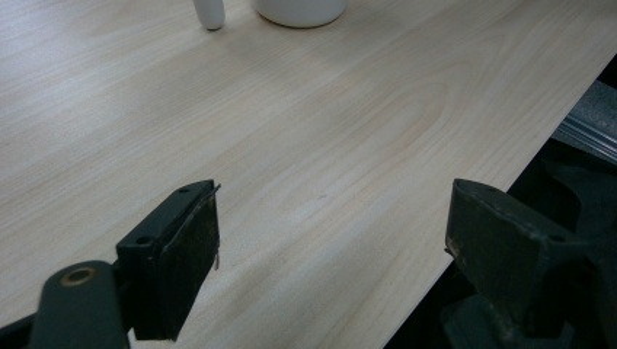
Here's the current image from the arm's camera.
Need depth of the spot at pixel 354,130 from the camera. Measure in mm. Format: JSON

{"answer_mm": 167}

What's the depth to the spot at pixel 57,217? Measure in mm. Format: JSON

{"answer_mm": 134}

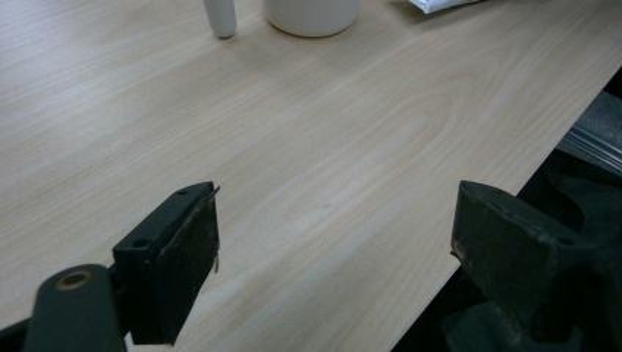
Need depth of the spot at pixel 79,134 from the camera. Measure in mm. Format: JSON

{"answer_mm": 164}

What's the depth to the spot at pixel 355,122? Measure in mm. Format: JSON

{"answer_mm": 178}

